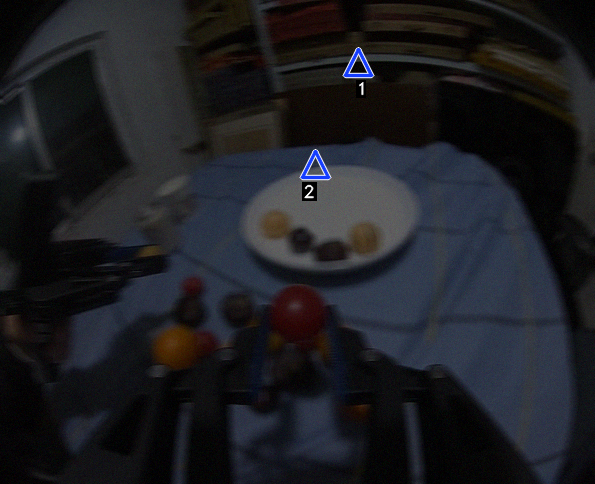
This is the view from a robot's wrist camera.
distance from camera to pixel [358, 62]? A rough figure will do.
36 inches.
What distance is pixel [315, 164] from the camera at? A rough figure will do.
21 inches.
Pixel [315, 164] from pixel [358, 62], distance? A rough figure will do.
39 inches.
